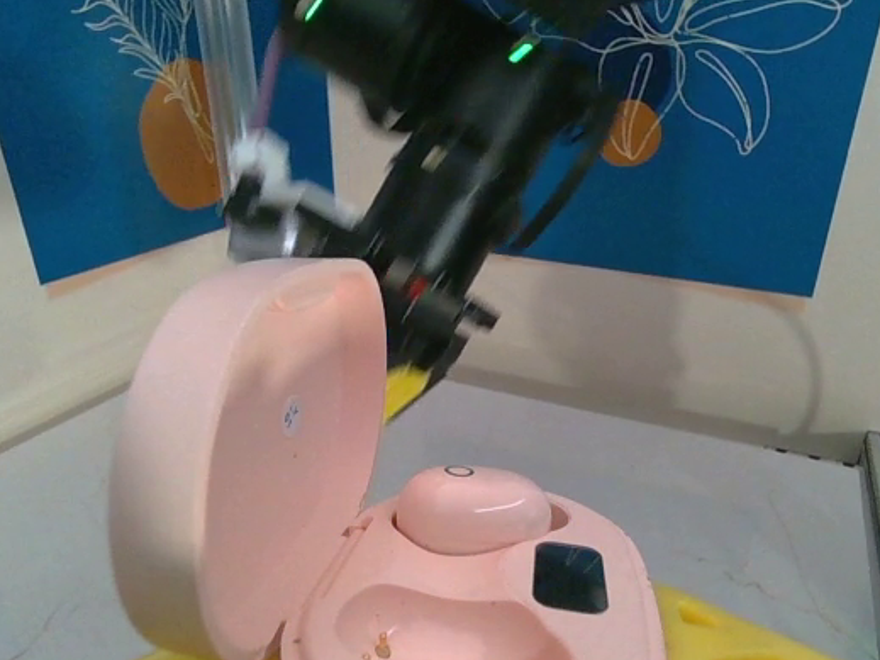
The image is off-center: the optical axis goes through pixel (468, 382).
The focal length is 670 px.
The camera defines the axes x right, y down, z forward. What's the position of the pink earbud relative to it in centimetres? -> [-0.1, 1.7, 8.8]
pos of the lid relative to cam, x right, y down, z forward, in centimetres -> [-2.4, 1.0, 6.9]
